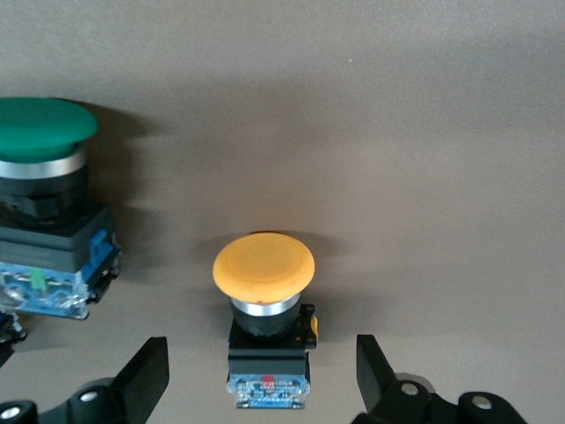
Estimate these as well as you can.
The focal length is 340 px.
Listing the green-capped button at <40, 128> and the orange-yellow button at <263, 268> by position from left to right, someone accidentally reversed the order. Which ended up last, the green-capped button at <40, 128> or the orange-yellow button at <263, 268>?
=> the green-capped button
Hooking the green-capped button at <40, 128> and towing it rightward across the picture would take it which way, away from the centre or toward the centre?
=> toward the centre
